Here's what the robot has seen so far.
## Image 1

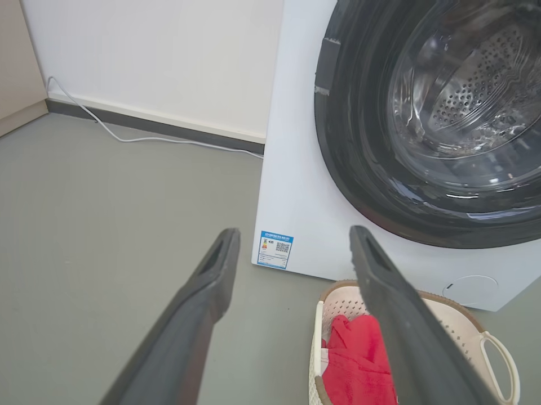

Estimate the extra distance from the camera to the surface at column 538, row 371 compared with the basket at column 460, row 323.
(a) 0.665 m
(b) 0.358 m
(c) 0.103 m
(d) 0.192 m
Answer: (c)
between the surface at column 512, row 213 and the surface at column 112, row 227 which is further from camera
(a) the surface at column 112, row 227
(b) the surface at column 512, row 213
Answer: (a)
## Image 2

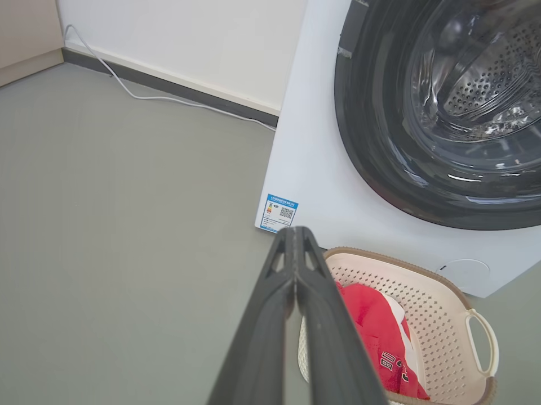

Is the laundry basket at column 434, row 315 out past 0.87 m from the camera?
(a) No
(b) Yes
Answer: (a)
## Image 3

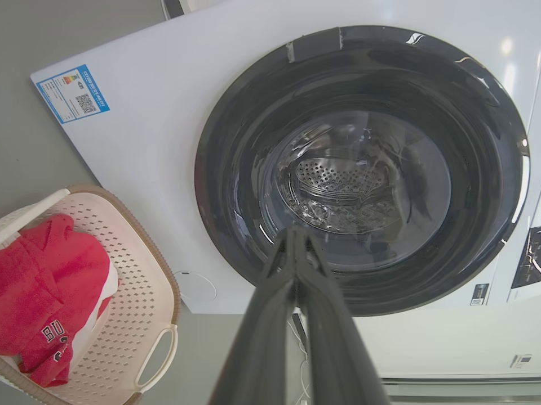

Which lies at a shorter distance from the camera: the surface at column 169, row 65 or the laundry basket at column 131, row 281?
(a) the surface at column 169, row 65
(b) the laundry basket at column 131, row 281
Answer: (a)
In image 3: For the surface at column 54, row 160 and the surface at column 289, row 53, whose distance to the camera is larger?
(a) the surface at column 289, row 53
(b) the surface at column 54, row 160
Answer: (b)
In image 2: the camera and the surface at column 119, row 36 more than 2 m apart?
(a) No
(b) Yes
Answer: (a)
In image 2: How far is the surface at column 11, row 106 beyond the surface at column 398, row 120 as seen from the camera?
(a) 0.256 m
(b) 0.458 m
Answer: (b)
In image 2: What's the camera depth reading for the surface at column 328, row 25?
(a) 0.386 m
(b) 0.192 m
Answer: (a)
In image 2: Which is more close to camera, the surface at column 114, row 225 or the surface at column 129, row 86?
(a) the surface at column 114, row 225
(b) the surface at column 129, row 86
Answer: (a)
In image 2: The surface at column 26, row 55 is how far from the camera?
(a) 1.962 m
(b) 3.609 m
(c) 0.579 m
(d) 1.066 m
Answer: (d)
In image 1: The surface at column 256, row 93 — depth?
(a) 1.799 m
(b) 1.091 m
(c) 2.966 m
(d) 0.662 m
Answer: (b)
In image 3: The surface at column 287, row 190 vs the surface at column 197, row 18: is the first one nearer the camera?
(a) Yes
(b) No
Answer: (b)
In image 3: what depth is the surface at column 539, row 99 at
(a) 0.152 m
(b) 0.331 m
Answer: (b)
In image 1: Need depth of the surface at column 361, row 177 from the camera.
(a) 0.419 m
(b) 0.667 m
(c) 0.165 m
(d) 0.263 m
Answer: (a)
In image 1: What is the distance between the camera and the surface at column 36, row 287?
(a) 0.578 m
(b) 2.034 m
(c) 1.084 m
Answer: (a)
